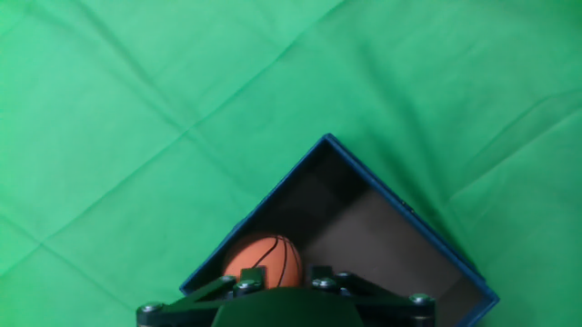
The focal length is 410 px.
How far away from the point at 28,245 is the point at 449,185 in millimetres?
381

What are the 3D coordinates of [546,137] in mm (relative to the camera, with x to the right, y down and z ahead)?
(194, -17, 318)

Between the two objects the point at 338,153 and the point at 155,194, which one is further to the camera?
the point at 155,194

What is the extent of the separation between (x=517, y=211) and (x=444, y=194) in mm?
56

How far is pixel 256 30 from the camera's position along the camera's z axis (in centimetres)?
35.4

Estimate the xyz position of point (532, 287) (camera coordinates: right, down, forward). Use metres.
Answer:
(0.183, 0.098, 0.317)

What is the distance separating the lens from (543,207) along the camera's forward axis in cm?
31.7

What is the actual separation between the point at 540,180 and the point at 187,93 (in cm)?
29.7

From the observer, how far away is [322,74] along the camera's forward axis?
34.5 cm

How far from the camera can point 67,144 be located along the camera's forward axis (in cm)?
38.0

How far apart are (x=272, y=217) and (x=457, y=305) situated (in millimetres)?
162

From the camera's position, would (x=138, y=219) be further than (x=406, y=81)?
Yes

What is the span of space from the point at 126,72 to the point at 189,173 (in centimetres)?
10.9

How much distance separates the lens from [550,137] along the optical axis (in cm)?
31.7

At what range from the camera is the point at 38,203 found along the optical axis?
38.5 centimetres

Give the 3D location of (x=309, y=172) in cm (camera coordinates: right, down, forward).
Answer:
(1.3, 1.0, 34.0)

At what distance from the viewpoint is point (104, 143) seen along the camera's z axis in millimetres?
375

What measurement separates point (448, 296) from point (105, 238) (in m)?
0.298

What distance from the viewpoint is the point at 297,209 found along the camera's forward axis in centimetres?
34.1

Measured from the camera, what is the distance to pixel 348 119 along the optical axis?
0.341 m

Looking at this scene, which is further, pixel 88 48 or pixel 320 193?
pixel 88 48
